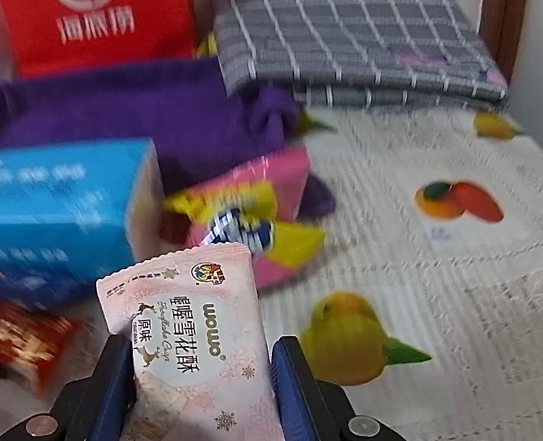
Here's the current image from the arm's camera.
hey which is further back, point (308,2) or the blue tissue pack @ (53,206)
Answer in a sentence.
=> Of point (308,2) and the blue tissue pack @ (53,206), the one with the larger depth is point (308,2).
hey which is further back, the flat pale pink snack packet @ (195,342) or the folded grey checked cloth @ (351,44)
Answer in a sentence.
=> Of the flat pale pink snack packet @ (195,342) and the folded grey checked cloth @ (351,44), the one with the larger depth is the folded grey checked cloth.
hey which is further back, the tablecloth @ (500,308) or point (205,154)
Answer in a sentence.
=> Of the tablecloth @ (500,308) and point (205,154), the one with the larger depth is point (205,154).
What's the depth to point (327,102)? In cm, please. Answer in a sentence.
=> Along the camera's viewing axis, point (327,102) is 41.5cm out.
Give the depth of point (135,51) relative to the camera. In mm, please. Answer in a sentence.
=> The camera sees point (135,51) at a depth of 444mm.
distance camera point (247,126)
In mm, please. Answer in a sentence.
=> Point (247,126) appears at a camera distance of 384mm.
